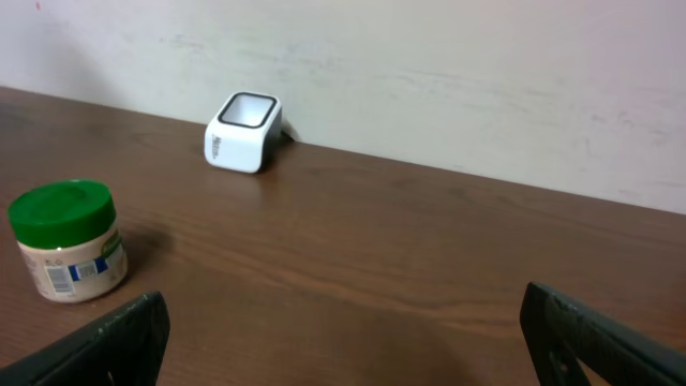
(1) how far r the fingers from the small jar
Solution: 25.9 centimeters.
